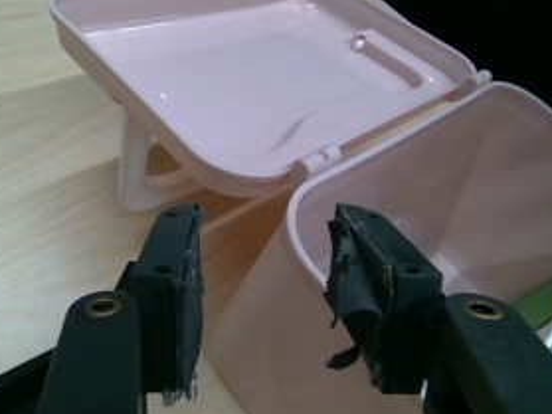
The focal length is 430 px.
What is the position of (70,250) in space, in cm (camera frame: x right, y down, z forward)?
(-11.9, 2.5, 23.6)

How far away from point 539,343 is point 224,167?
113 mm

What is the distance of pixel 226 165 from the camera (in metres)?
0.158

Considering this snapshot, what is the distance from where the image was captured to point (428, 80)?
0.283m

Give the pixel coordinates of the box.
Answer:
(426,179)

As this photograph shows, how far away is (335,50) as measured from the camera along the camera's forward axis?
0.993 ft

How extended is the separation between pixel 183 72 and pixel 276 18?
4.36 inches

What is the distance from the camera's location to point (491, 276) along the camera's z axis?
1.074ft

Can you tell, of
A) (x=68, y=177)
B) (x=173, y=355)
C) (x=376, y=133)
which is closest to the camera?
(x=173, y=355)

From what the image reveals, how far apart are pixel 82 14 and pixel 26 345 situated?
171 millimetres

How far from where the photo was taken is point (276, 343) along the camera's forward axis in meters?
0.172

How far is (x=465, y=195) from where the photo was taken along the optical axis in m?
0.316

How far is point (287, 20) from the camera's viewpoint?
0.311m

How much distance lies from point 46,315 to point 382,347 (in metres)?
0.193

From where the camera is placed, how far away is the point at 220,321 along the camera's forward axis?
8.16 inches

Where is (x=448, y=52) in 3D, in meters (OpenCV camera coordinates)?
(0.110, -0.099, 0.290)

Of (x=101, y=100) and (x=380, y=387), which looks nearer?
(x=380, y=387)
